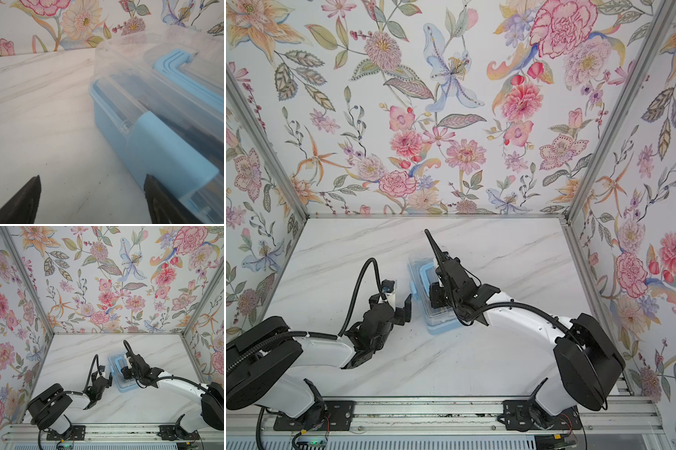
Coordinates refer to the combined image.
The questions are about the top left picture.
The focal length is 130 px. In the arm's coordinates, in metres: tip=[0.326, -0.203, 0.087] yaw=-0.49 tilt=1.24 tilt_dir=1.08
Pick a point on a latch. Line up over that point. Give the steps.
Latch: pixel (169, 156)
Spot straight below the gripper: (92, 208)
Gap right in the image ≈ 0.046 m
Gap up in the image ≈ 0.005 m
Image right, in the arm's axes = (cos(yaw), sin(yaw)) = (cos(-0.49), sin(-0.49)) = (0.882, -0.471)
Image up, in the arm's axes = (-sin(yaw), cos(yaw)) = (0.471, 0.882)
Move = gap right * image right + gap up * image up = 0.046 * (0.882, -0.471) + 0.005 * (0.471, 0.882) = (0.043, -0.017) m
New position = tip + move = (0.326, -0.203) + (0.043, -0.017) = (0.369, -0.220) m
Distance to move = sqrt(0.043^2 + (-0.017)^2) = 0.046 m
Lined up before moving (within 0.02 m)? 0.046 >= 0.02, so no
